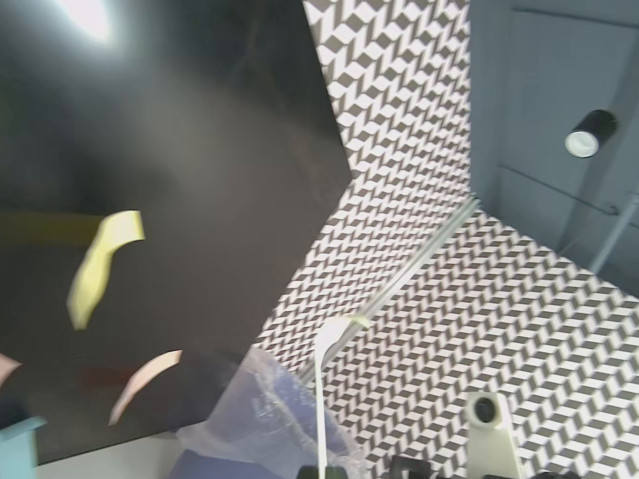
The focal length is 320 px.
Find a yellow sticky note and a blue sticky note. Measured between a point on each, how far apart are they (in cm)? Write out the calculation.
Yellow sticky note: at (119, 228), depth ≈ 19.3 cm
Blue sticky note: at (12, 446), depth ≈ 20.1 cm
Gap across the image ≈ 14.4 cm
Depth gap = 20.1 - 19.3 = 0.8 cm
Distance = √(gap across the image² + depth gap²) = √(14.4² + 0.8²) = 14.4 cm
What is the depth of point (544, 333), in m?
0.780
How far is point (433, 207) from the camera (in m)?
0.857
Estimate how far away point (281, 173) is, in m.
0.303
